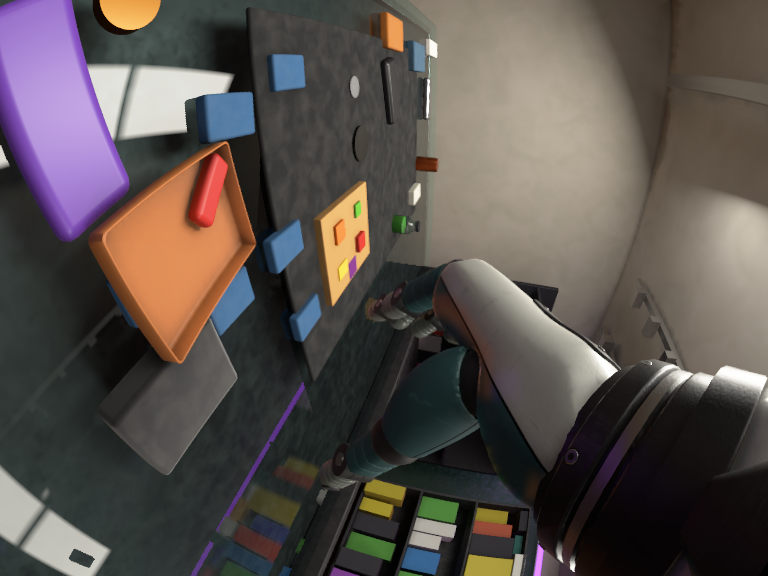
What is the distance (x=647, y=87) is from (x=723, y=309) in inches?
86.53

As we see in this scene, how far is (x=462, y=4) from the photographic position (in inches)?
86.62

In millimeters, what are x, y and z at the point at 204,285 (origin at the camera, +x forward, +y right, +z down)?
(366, -222, -3)

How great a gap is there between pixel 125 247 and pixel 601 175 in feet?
12.04

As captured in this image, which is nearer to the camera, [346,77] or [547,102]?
[346,77]

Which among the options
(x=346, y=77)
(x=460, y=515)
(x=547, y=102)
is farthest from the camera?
(x=460, y=515)

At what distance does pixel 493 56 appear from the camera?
2.43 meters

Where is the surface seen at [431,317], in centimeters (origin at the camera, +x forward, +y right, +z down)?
(21.5, 3.1, 1.9)

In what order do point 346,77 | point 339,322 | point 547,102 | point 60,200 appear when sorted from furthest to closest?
point 547,102
point 339,322
point 346,77
point 60,200

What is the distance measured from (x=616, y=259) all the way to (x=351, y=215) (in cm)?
364.4

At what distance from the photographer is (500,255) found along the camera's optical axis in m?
3.63

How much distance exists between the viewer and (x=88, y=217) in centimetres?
19.3

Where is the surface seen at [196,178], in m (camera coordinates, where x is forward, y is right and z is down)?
(0.331, -0.222, -0.130)

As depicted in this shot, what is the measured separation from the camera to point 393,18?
2.537 ft

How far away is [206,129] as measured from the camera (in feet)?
1.05

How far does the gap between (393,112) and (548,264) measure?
3.18 metres

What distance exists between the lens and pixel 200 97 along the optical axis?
0.982 ft

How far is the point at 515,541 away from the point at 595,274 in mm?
3053

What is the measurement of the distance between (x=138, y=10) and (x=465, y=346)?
398 millimetres

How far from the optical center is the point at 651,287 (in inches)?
96.43

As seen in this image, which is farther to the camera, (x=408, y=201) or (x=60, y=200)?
(x=408, y=201)

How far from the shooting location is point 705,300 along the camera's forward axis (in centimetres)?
157.7

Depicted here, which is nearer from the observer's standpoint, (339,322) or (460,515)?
(339,322)
